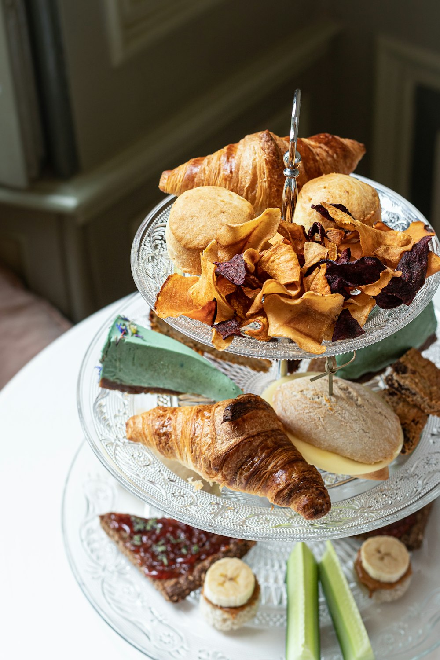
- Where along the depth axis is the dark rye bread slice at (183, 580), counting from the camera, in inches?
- 31.1 in
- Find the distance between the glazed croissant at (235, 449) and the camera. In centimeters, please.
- 67.9 cm
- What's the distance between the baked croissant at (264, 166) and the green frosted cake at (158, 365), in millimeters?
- 168 mm
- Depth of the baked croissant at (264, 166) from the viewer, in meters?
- 0.689 m
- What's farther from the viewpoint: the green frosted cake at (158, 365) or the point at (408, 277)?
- The green frosted cake at (158, 365)
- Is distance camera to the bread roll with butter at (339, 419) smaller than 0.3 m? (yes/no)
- No
